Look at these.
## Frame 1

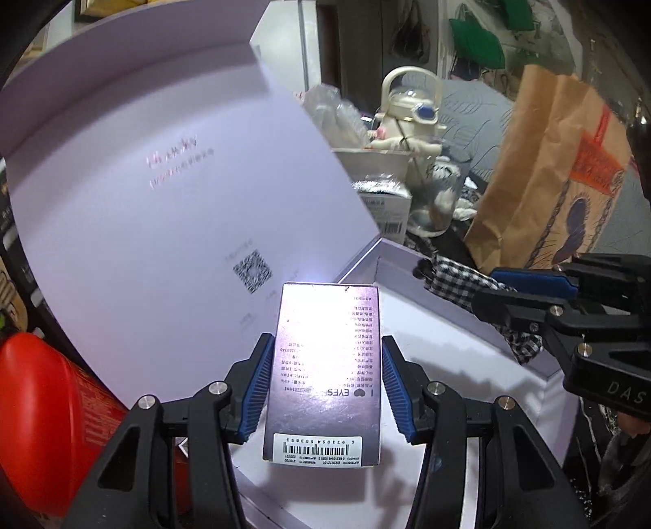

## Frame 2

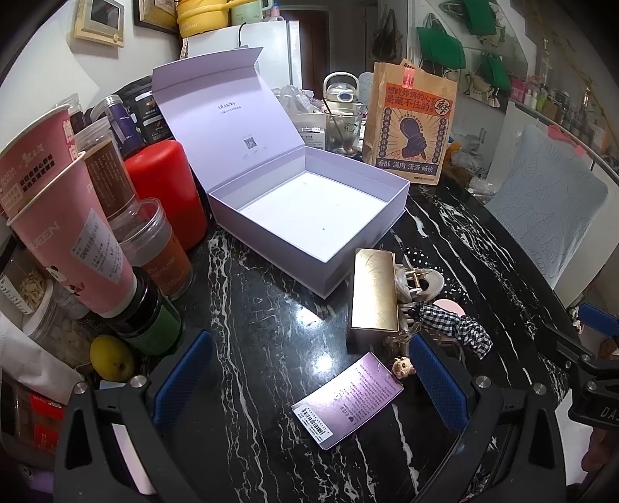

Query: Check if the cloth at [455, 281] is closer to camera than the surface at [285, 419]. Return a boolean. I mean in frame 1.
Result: false
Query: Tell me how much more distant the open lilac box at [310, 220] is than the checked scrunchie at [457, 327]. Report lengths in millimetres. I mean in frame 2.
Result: 174 mm
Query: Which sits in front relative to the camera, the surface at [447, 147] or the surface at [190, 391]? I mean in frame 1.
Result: the surface at [190, 391]
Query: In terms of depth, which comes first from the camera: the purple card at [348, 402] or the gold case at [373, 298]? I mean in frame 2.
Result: the purple card
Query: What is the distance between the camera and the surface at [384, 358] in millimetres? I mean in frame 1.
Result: 106 mm
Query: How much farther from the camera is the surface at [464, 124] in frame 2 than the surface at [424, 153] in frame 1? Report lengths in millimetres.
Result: 1374 mm
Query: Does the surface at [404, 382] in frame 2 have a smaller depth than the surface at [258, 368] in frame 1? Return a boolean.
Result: false
